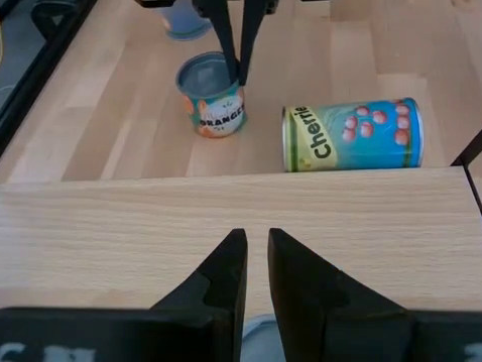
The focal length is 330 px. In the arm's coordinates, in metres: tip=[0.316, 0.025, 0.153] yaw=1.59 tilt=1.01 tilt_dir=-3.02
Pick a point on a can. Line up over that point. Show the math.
Can: pixel (361, 135)
Where the gripper would land: (273, 342)
Offset right in the image ≈ 0.077 m
Offset up in the image ≈ 0.123 m
Image right, in the arm's axes = (cos(yaw), sin(yaw)) = (cos(1.59), sin(1.59)) = (-0.019, 1.000)
Image up, in the arm's axes = (-sin(yaw), cos(yaw)) = (-1.000, -0.019)
Move = offset right × image right + offset up × image up = 0.077 × (-0.019, 1.000) + 0.123 × (-1.000, -0.019) = (-0.124, 0.075) m
Target = tip + move = (0.316, 0.025) + (-0.124, 0.075) = (0.192, 0.100) m
Distance to move = √((-0.124)² + 0.075²) = 0.145 m
Already lined up (within 0.02 m)? 0.145 ≥ 0.02, so no
